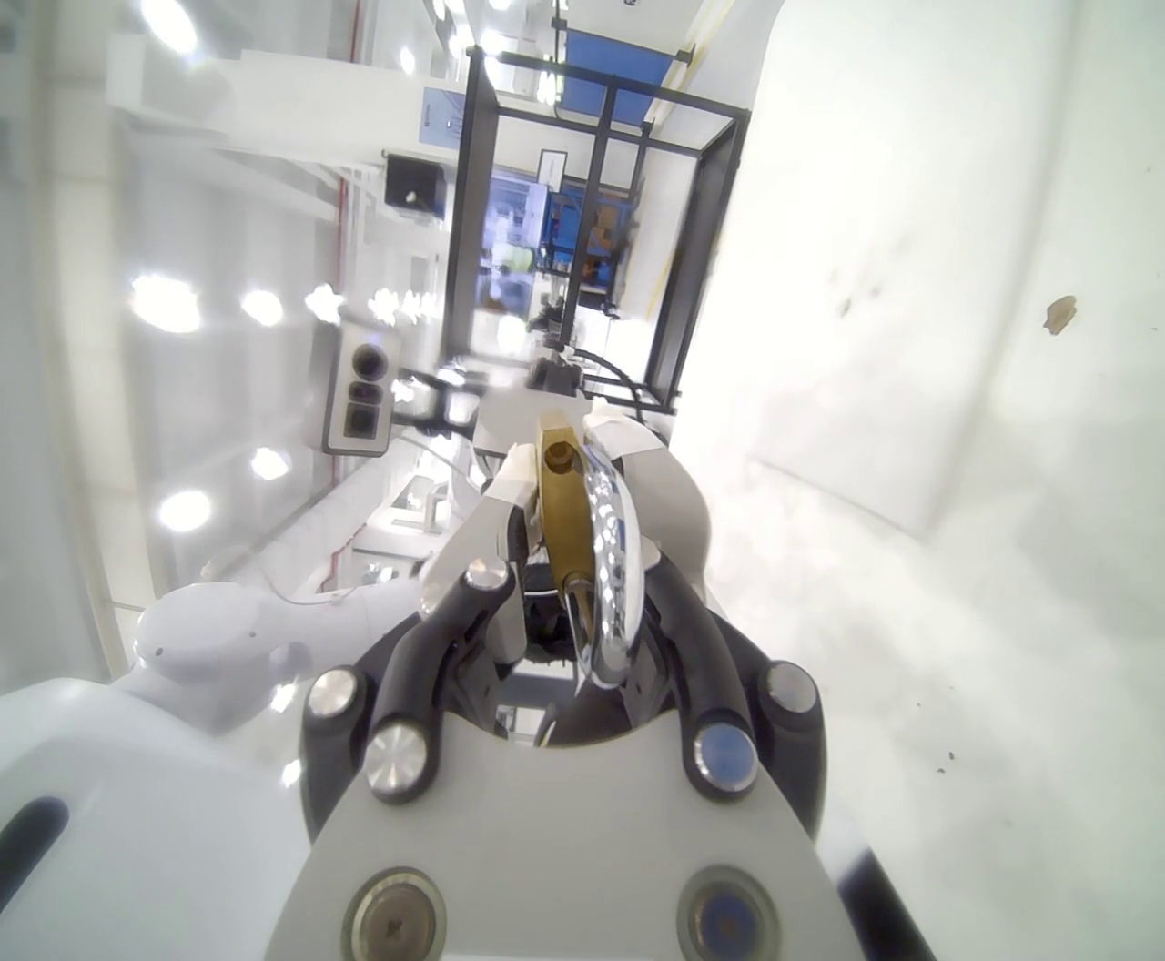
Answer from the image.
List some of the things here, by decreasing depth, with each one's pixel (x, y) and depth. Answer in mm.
- black box: [415, 186]; 3771 mm
- black metal frame: [717, 163]; 1215 mm
- brown crumb: [1062, 310]; 152 mm

